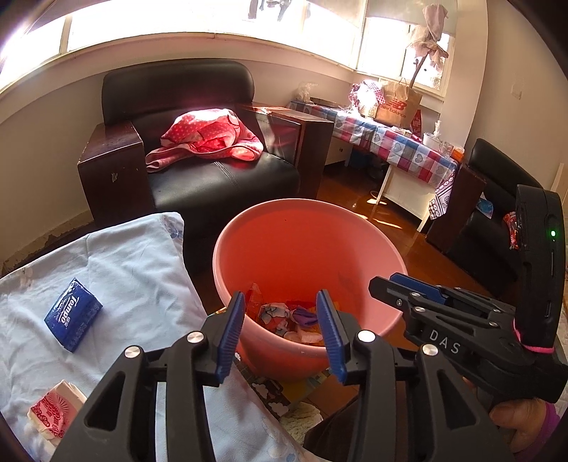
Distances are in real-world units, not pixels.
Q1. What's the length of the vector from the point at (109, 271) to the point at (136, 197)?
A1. 33.3 cm

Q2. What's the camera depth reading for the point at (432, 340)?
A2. 8.5 cm

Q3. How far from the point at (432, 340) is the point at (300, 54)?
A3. 180.7 cm

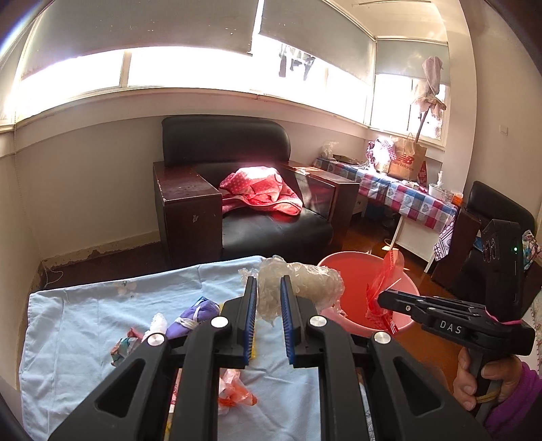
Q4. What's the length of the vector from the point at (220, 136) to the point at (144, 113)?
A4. 46.1 cm

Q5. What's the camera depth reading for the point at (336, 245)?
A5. 109.8 cm

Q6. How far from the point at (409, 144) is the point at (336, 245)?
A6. 120.4 cm

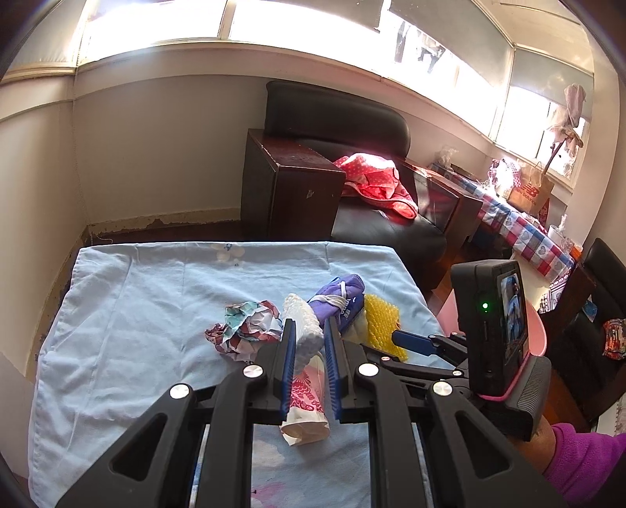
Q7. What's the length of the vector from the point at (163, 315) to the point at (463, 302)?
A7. 28.2 cm

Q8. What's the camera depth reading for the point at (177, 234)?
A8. 113.5 cm

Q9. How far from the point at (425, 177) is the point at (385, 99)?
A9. 58.7 cm

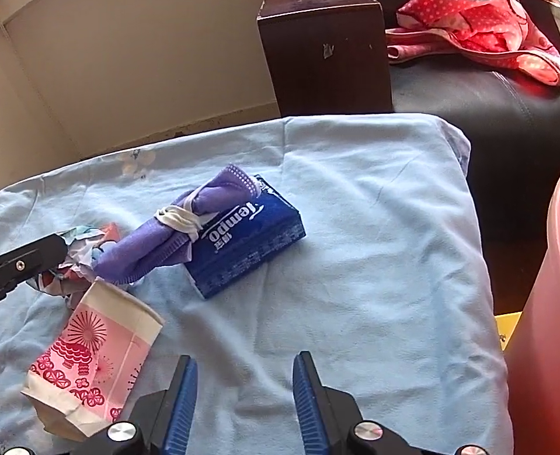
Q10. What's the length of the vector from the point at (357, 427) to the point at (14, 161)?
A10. 134.3 cm

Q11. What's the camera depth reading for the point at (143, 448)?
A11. 6.7 cm

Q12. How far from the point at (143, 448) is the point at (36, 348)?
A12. 20.1 cm

